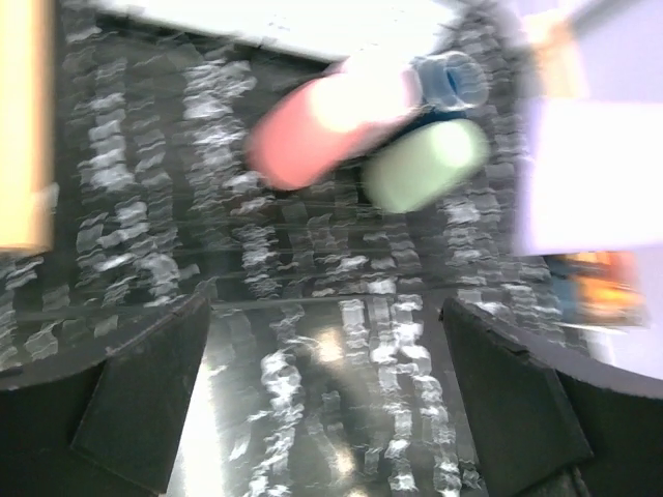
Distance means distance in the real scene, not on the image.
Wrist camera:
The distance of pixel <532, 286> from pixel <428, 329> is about 23.7 centimeters.
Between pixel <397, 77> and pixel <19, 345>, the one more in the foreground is pixel <19, 345>.
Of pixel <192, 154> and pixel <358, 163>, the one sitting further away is pixel <358, 163>.
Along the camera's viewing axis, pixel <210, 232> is 39.8 centimeters out.
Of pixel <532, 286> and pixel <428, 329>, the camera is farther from pixel <532, 286>.
